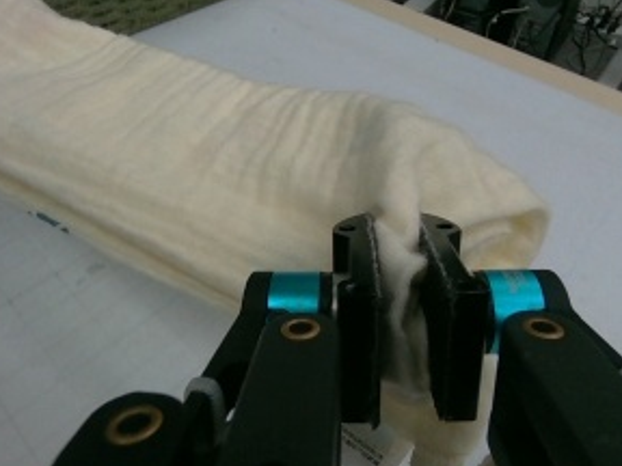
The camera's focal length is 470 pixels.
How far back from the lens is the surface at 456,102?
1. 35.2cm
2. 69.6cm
1
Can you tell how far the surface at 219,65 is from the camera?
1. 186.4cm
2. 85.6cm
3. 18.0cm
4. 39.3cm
4
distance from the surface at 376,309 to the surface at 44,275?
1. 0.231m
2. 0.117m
1
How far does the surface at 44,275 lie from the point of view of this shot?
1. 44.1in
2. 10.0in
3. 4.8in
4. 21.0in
2
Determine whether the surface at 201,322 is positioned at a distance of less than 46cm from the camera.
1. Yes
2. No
1
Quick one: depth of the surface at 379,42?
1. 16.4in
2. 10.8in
1
